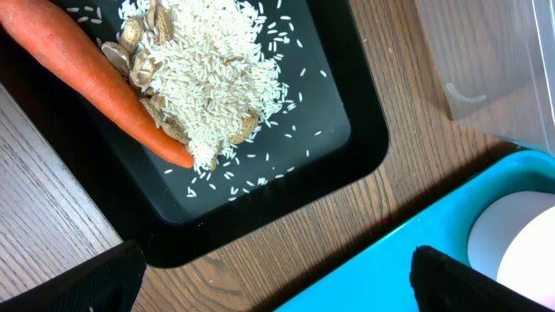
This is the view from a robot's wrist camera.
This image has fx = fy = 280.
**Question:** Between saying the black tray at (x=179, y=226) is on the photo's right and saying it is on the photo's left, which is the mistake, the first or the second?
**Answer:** the first

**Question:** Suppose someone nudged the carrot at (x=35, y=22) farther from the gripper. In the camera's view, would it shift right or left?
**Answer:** left

